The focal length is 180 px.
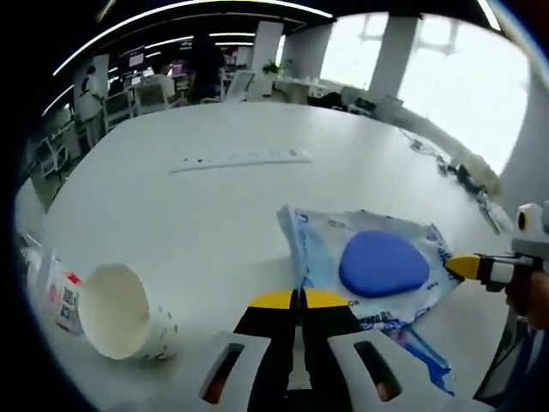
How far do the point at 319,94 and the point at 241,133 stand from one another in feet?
7.792

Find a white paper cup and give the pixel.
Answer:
(120, 313)

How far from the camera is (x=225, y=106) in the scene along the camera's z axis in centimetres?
66.2

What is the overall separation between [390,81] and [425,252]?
286.6cm

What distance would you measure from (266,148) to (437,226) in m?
0.422

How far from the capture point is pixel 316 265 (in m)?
0.138

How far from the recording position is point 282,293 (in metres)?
0.099

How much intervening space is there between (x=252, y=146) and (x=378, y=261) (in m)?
0.351

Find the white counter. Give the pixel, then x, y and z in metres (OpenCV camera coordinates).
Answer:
(214, 215), at (-0.104, 0.004, 0.230)

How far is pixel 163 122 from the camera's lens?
479 millimetres

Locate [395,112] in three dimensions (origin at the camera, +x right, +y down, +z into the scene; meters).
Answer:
(1.109, -1.064, 1.520)

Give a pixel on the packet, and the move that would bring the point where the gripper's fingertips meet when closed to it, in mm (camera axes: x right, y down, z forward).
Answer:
(377, 266), offset (79, -2, 21)

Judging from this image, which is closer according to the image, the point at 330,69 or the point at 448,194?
the point at 448,194

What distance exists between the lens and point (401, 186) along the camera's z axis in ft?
1.268

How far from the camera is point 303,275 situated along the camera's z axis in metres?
0.128

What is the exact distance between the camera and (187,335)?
0.390ft

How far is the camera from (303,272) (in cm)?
13.0

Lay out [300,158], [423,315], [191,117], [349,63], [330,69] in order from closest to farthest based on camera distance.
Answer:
[423,315] < [300,158] < [191,117] < [349,63] < [330,69]

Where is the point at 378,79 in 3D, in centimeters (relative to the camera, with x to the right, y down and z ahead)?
(134.4, -205.1, 203.0)

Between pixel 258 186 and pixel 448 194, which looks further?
pixel 448 194
